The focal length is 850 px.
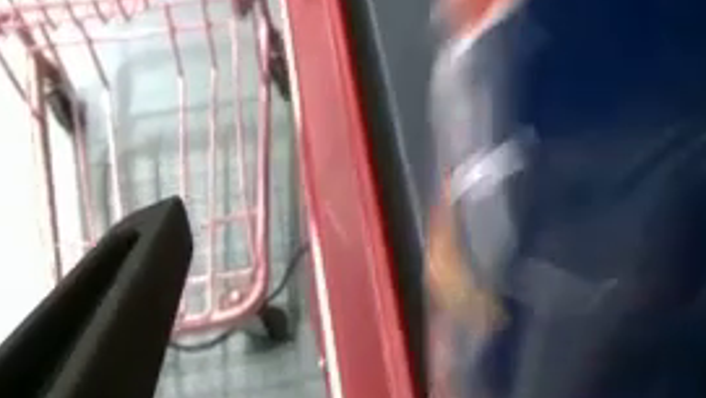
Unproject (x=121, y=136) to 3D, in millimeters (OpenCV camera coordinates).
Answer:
(-373, -99, 1448)

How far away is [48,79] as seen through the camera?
1433 mm

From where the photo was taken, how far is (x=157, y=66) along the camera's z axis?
5.009 feet

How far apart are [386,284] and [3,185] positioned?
1293 mm

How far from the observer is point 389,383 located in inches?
9.02

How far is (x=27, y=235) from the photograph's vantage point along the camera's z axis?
1347mm

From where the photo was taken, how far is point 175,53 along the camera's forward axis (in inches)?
59.52

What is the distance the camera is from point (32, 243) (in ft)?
4.382

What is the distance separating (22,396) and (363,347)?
16.1 centimetres

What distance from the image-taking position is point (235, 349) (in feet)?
4.131

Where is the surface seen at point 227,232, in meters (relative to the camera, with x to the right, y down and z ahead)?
(-0.183, 0.052, 1.298)

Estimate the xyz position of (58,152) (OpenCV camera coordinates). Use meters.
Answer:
(-0.463, -0.072, 1.423)

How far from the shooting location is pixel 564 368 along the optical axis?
10.7 centimetres

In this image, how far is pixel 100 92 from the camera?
1.509 metres
